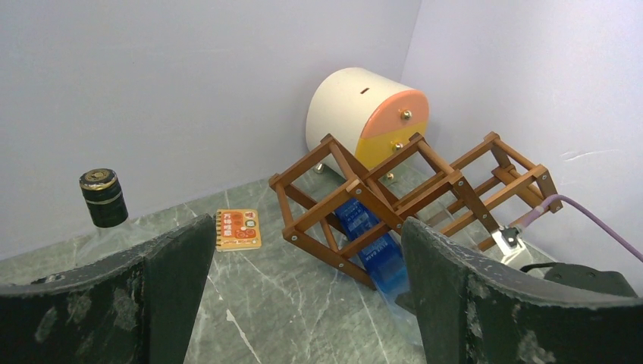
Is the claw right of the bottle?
Yep
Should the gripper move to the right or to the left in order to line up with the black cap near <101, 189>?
Left
